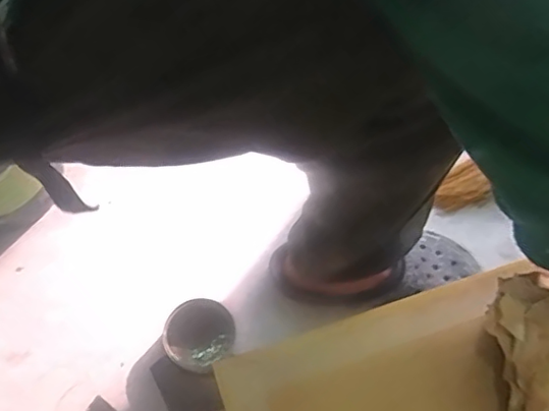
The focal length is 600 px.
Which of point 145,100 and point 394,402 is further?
point 145,100

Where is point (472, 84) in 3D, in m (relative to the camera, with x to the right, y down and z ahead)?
(0.100, -0.061, 0.313)

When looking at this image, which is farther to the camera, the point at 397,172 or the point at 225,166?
the point at 225,166

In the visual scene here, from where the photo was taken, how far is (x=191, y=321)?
69.8cm

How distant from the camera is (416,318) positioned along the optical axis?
390 mm

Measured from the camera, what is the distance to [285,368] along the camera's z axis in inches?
15.02

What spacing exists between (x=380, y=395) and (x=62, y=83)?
306 mm

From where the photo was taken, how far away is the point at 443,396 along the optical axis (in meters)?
0.378

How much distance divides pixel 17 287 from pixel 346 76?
55.7cm

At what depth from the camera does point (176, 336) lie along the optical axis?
696 mm

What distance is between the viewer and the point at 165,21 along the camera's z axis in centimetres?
41.1

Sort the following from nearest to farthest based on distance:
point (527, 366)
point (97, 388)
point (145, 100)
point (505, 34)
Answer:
point (505, 34) < point (527, 366) < point (145, 100) < point (97, 388)

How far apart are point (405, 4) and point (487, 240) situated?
1.785 ft

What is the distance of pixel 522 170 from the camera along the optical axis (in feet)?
1.036

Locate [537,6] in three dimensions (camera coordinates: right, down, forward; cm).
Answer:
(11.9, -9.0, 28.1)

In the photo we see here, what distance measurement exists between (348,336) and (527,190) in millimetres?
143

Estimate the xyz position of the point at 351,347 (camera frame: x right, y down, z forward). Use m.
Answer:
(0.050, 0.092, 0.388)

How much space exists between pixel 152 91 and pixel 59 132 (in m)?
0.076

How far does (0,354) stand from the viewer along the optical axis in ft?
2.354

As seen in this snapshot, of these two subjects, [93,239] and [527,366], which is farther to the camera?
[93,239]

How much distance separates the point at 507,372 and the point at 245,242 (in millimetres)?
430

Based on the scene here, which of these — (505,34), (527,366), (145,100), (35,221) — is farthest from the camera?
(35,221)

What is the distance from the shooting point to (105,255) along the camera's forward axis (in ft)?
2.512
